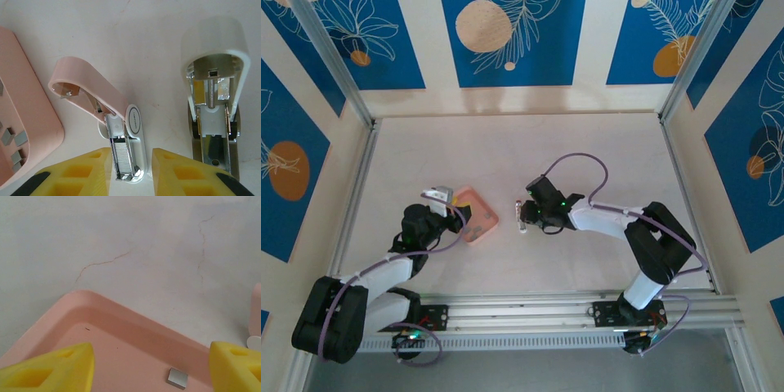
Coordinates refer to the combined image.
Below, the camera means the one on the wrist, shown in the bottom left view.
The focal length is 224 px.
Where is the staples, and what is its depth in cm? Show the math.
Position in the image: (177, 377)
Edges: (168, 375), (187, 382)
Size in the image = sqrt((187 - 168)**2 + (382 - 375)**2) = 20 px
Physical size ~ 1.7 cm
Distance = focal length * physical size / size in the image = 224 * 1.7 / 20 = 19.0 cm
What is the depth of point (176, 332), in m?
0.18
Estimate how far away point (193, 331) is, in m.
0.24
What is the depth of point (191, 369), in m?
0.20
